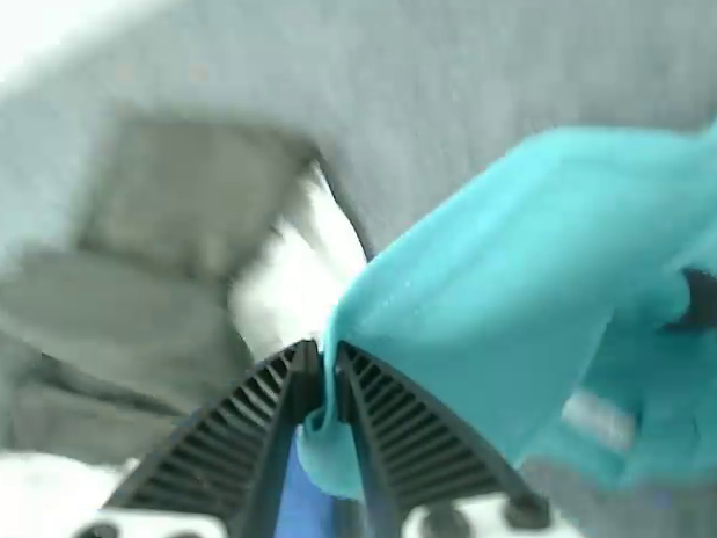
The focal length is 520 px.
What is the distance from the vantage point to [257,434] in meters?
0.097

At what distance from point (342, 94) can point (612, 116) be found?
0.148 metres

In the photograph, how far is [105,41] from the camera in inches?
15.70

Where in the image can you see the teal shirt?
(529,292)

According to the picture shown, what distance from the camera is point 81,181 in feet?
1.220

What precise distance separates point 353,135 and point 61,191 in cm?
22.4

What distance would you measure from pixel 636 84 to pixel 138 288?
0.836ft

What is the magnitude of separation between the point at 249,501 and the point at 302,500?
158mm

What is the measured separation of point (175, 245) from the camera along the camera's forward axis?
0.270 metres

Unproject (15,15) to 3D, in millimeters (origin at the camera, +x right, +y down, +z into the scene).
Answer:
(-268, -198, 405)

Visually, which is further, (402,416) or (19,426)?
(19,426)

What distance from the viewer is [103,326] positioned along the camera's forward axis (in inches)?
8.93

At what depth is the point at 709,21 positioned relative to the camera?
0.250 m

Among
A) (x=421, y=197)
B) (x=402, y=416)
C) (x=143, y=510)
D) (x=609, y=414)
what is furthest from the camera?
(x=421, y=197)

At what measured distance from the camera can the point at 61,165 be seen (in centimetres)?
38.3

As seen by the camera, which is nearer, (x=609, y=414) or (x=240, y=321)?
(x=609, y=414)

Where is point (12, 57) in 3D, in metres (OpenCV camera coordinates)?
(-0.291, -0.177, 0.436)

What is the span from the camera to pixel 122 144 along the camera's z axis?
0.319 m
